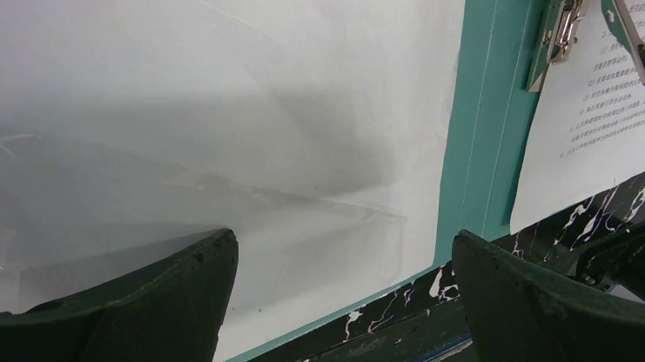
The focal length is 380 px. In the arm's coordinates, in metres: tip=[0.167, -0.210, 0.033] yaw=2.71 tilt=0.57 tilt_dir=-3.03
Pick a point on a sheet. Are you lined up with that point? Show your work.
Sheet: pixel (614, 127)
Going straight down, the gripper lands at: (320, 210)
Offset right in the image ≈ 0.219 m
Offset up in the image ≈ -0.007 m (as if seen from straight overhead; perspective puts the point's pixel above the landing spot)
Image right, in the arm's axes = (cos(yaw), sin(yaw)) = (cos(2.71), sin(2.71)) = (-0.908, 0.418)
Image up, in the arm's axes = (-sin(yaw), cos(yaw)) = (-0.418, -0.908)
Move = offset right · image right + offset up · image up = 0.219 · (-0.908, 0.418) + (-0.007) · (-0.418, -0.908) = (-0.196, 0.098) m
New position = tip + move = (0.167, -0.210) + (-0.196, 0.098) = (-0.029, -0.112) m
Distance to move = √((-0.196)² + 0.098²) = 0.219 m
Lined up (within 0.02 m)? 0.219 ≥ 0.02, so no
